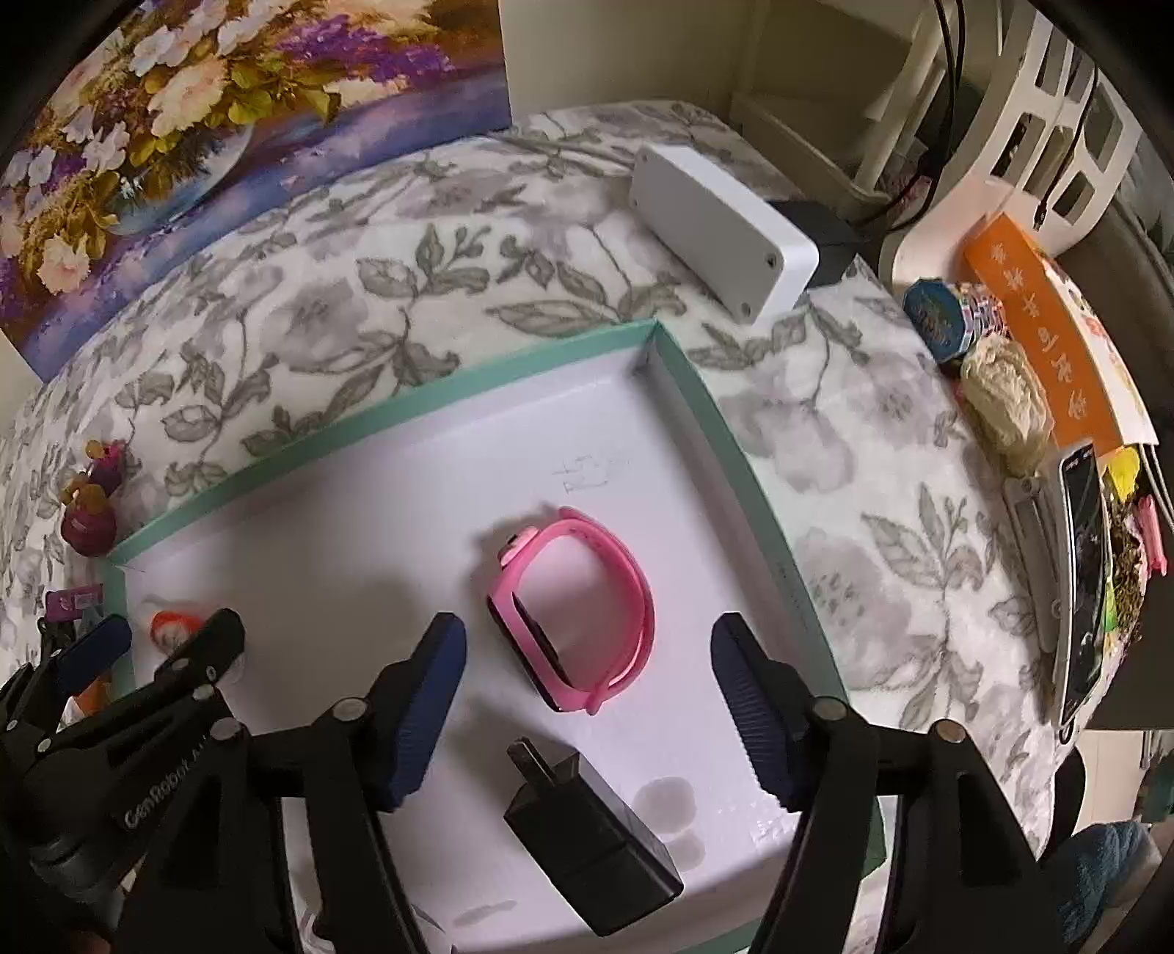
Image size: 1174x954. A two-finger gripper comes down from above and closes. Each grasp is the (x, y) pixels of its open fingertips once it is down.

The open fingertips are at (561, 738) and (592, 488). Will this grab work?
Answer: Yes

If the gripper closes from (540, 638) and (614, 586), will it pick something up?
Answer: No

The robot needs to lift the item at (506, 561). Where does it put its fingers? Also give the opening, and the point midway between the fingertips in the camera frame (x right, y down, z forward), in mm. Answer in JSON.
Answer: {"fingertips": [[485, 656], [664, 560]], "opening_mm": 70, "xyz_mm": [-3, 35, 150]}

